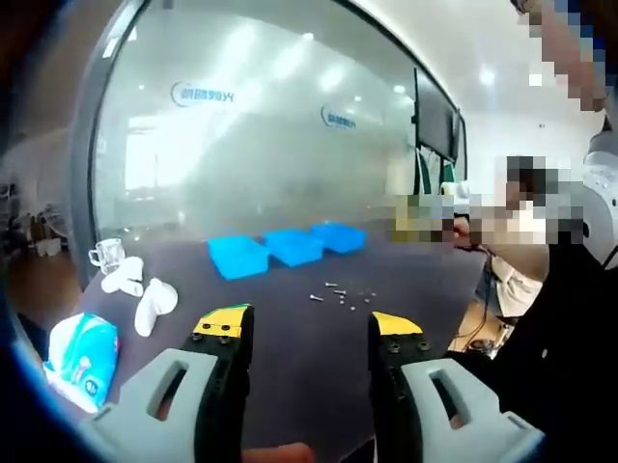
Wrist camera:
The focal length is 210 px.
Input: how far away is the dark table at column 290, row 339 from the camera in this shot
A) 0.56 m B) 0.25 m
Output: B
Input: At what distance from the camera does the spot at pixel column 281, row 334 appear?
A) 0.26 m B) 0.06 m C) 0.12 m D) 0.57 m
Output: A
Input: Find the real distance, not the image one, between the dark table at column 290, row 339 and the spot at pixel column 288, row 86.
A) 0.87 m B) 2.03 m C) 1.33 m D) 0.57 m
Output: A
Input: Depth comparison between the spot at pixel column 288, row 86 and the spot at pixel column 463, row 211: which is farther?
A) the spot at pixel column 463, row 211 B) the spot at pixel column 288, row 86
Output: B
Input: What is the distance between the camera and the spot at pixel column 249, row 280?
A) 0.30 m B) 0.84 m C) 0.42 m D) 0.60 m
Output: C
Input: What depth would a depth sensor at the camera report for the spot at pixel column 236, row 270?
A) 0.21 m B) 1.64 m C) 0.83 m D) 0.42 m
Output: D
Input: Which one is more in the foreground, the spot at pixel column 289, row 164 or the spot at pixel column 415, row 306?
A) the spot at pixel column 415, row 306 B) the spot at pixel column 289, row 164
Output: A
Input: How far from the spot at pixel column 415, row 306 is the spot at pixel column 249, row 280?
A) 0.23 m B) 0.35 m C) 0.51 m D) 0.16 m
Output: B
